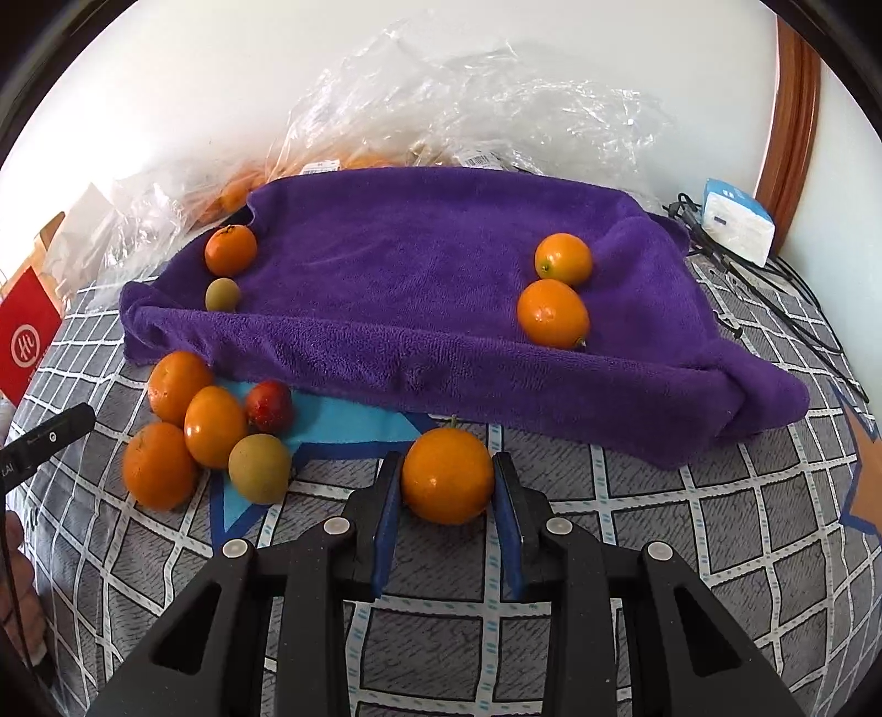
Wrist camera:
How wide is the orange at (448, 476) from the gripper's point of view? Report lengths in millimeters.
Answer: 29
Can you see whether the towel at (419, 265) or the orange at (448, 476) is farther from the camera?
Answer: towel
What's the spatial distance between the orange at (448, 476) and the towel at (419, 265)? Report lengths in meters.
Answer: 0.143
